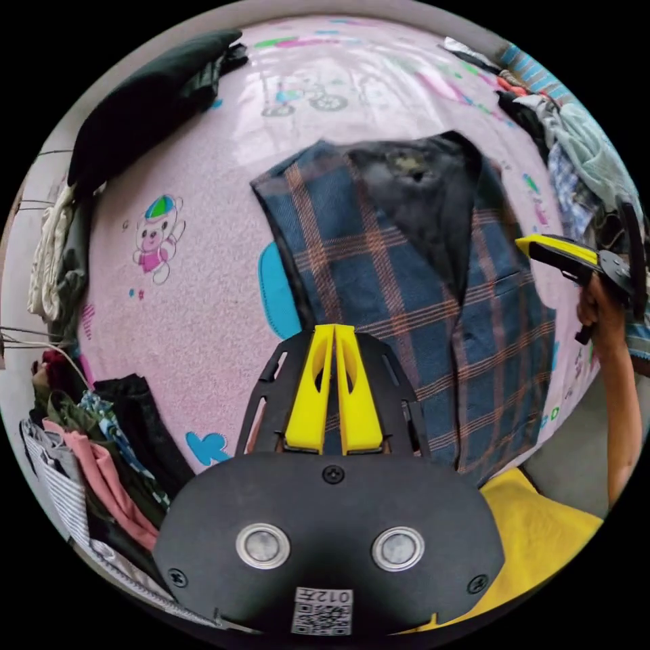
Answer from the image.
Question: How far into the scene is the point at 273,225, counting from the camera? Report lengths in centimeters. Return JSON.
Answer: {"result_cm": 18.7}

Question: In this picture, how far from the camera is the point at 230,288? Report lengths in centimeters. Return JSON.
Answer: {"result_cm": 19.8}

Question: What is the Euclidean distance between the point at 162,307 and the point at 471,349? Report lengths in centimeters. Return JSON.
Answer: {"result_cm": 41.0}

